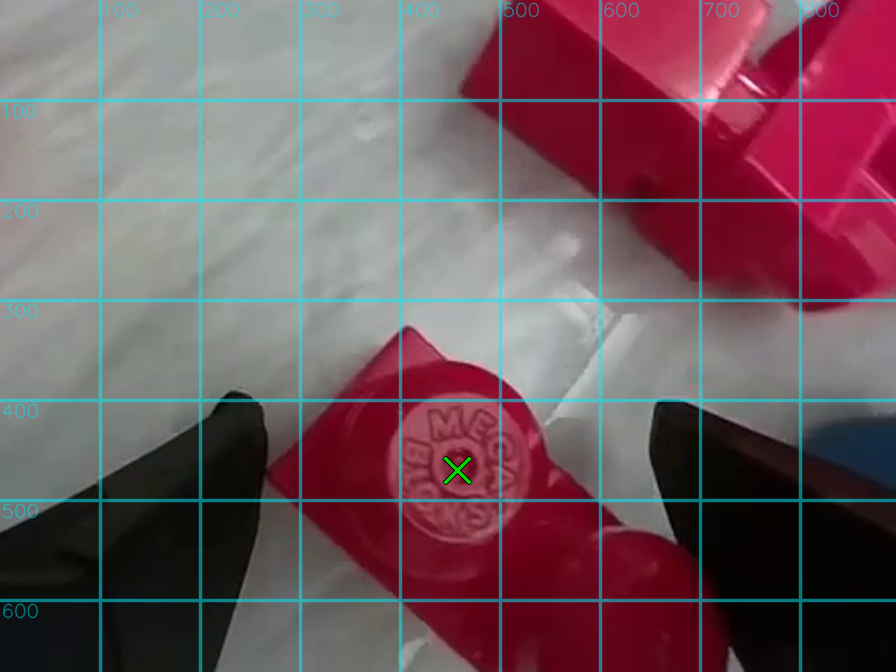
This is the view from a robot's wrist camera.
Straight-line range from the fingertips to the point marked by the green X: 2.7 cm.
